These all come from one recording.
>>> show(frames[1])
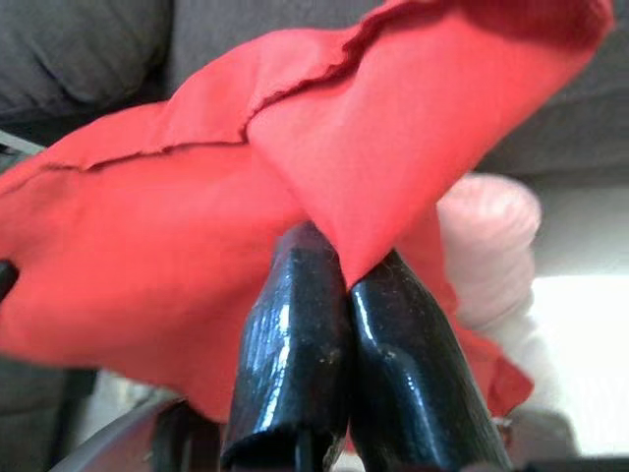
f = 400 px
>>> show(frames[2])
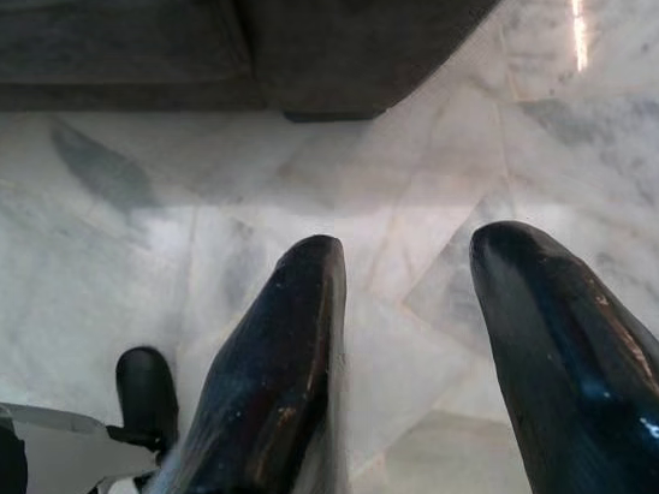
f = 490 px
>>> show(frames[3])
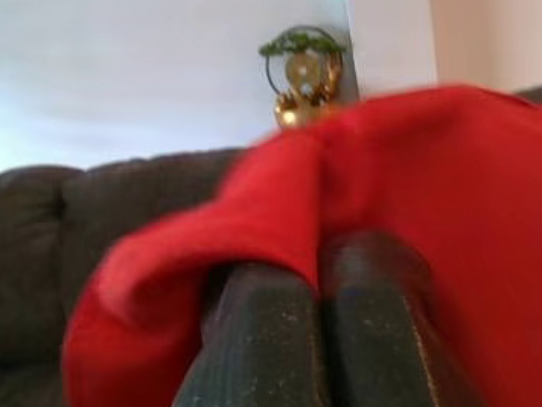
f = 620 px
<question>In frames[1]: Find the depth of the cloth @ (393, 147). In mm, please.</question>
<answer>Estimated at 70mm.</answer>
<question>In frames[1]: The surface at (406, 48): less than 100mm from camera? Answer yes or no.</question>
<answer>yes</answer>
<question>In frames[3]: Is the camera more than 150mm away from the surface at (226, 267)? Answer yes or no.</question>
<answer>no</answer>
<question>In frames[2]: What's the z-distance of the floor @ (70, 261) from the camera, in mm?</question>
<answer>Looks like 666mm.</answer>
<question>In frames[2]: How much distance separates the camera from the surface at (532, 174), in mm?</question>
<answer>Roughly 693mm.</answer>
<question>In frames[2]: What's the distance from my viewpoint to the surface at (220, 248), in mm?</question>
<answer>671mm from the camera.</answer>
